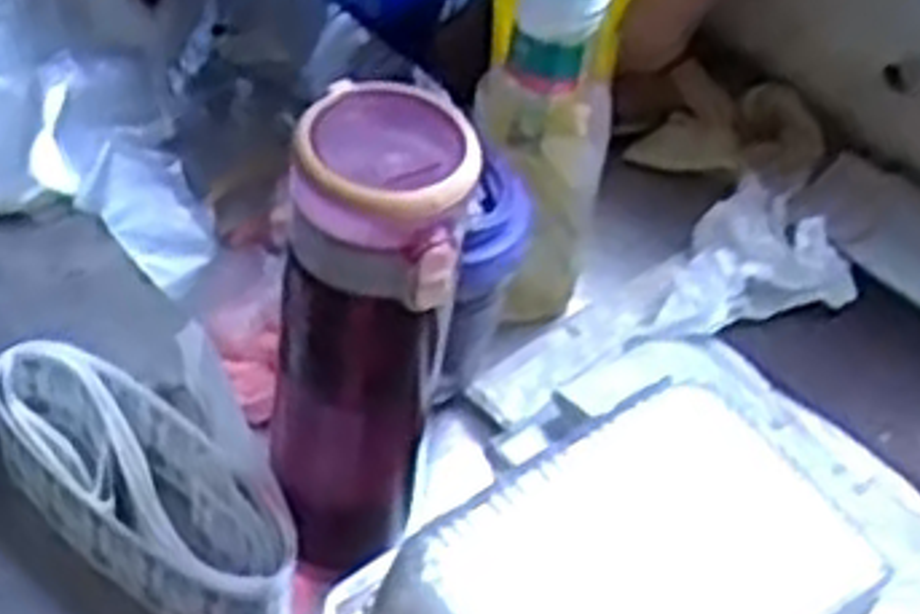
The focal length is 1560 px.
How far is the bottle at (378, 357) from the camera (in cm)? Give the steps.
Endpoints: (413, 84), (310, 570)
Real span ≈ 20.2 cm
Apparent span = √((413 - 310)² + (570 - 84)²) = 497 px
Depth = focal length × real span / apparent span = 1560 × 20.2 / 497 = 63.4 cm
